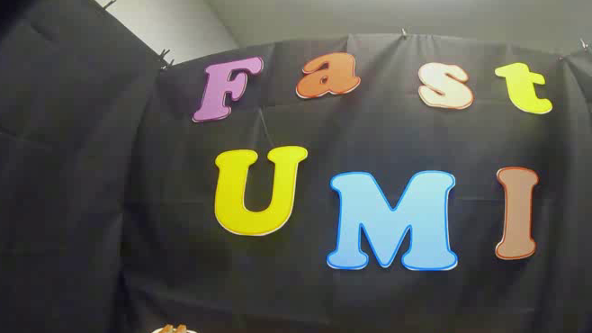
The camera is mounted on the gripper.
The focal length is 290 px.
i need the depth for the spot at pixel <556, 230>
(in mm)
540 millimeters
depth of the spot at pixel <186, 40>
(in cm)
166.3 centimeters
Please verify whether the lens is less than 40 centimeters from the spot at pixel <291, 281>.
No
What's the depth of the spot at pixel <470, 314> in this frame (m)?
0.543 meters
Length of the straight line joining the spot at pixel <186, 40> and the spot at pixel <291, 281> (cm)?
181.5 centimeters
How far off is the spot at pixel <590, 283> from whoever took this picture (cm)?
43.0 centimeters
